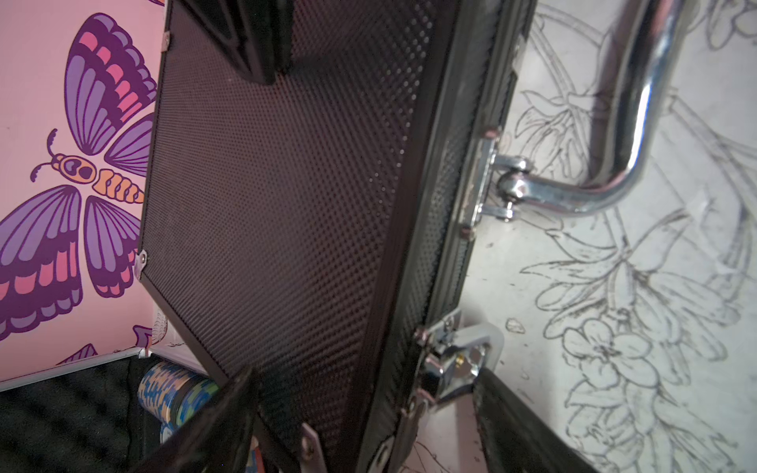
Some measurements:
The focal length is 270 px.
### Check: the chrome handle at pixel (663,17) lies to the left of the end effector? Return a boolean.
false

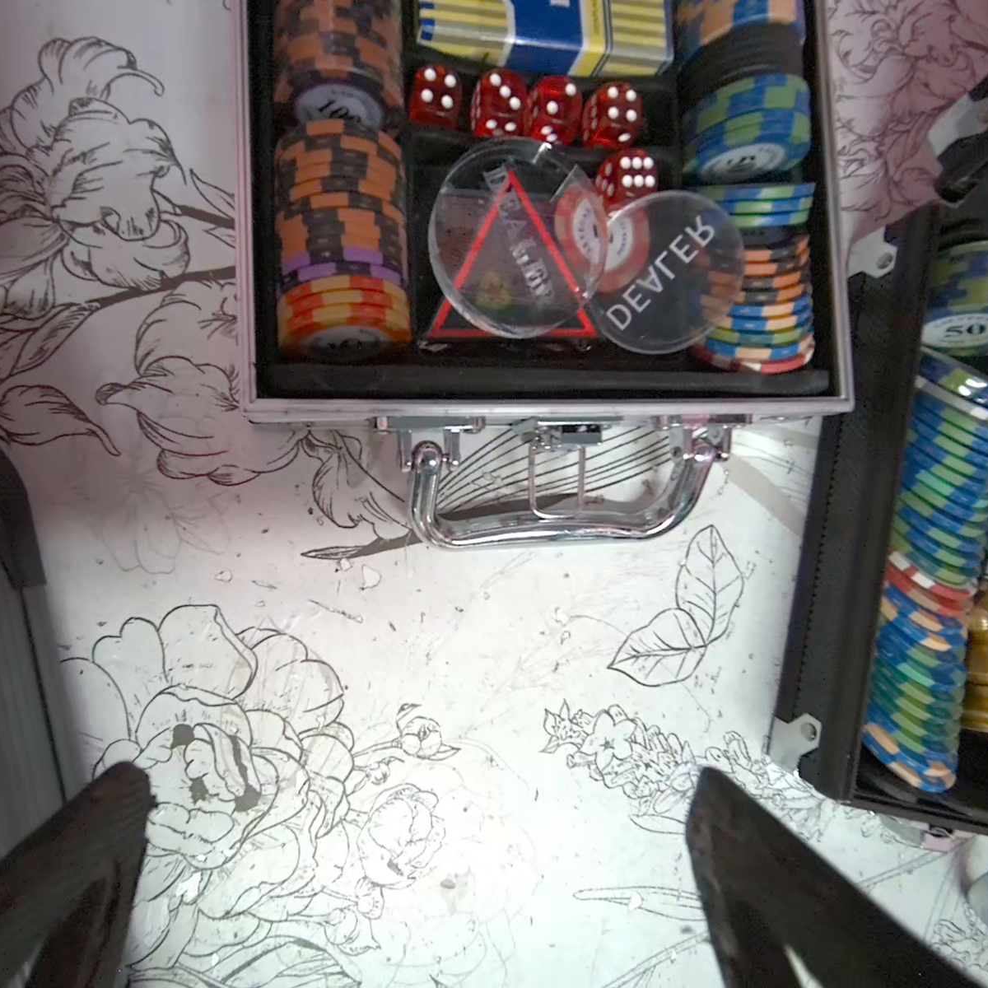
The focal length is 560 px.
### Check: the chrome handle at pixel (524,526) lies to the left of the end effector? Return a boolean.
false

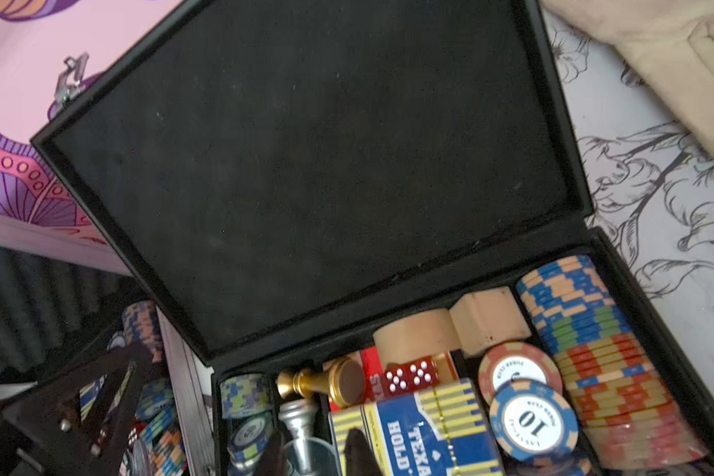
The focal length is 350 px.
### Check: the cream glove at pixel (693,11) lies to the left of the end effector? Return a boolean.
false

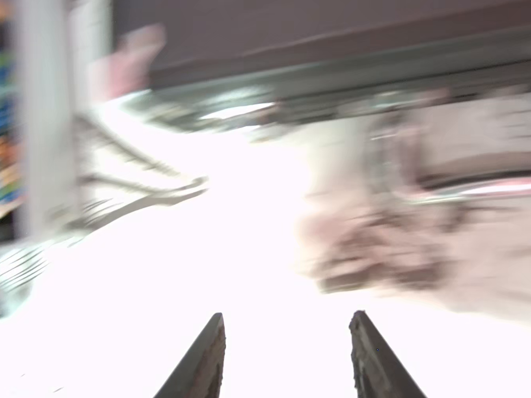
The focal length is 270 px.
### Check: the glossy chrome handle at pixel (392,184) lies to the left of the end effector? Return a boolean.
false

